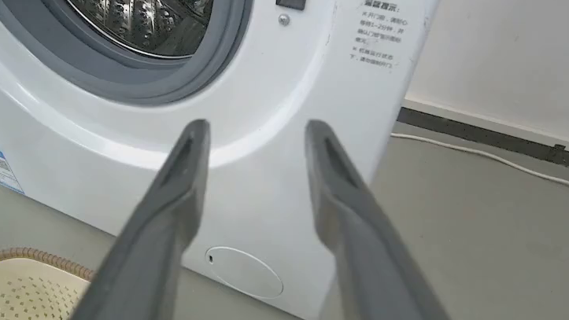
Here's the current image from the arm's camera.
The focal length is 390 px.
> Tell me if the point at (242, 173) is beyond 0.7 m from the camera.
No
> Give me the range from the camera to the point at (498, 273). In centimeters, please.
69.5 cm
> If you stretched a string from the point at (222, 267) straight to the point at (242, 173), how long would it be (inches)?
8.5 in
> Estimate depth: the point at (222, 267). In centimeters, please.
55.9 cm
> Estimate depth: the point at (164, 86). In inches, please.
14.9 in
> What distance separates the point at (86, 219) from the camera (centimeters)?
62.5 cm
